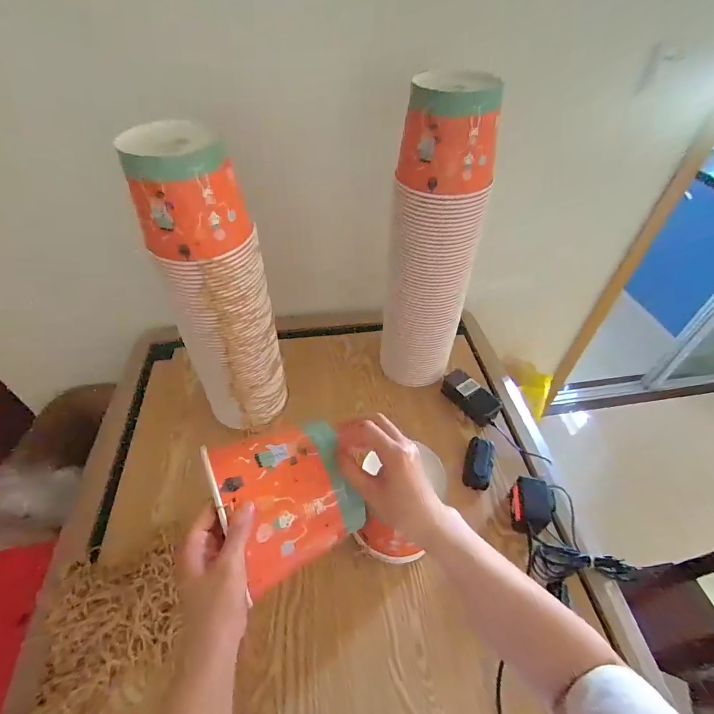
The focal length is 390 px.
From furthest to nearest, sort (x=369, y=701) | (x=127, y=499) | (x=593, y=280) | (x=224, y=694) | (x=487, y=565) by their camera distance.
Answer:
1. (x=593, y=280)
2. (x=127, y=499)
3. (x=369, y=701)
4. (x=487, y=565)
5. (x=224, y=694)

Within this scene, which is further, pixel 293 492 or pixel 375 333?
pixel 375 333

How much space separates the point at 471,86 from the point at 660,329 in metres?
1.949

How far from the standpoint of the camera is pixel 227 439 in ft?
2.708

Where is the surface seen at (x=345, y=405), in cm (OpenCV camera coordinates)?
(-2.5, 10.9, 87.7)

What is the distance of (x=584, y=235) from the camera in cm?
125.5

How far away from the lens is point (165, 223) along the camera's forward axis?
0.491 m

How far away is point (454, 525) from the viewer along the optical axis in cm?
36.6

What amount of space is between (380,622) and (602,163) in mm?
1223

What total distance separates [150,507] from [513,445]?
712 millimetres

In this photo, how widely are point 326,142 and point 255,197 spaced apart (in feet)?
0.647

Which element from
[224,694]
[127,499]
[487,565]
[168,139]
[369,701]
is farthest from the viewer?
[127,499]

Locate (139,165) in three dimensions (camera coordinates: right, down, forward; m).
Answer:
(-0.252, -0.223, 0.451)

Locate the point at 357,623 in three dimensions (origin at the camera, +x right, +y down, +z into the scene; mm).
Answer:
(0, 411, 602)

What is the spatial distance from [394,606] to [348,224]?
0.749 metres

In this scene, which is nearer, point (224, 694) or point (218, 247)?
point (224, 694)

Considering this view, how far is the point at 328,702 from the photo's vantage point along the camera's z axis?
0.543 m

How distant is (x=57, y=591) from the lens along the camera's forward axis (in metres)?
0.569

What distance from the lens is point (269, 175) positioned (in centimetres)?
86.6

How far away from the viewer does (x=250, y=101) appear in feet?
2.649

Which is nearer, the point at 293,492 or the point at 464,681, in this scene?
the point at 293,492

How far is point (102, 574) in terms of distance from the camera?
1.999 feet

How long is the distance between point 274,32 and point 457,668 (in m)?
1.108
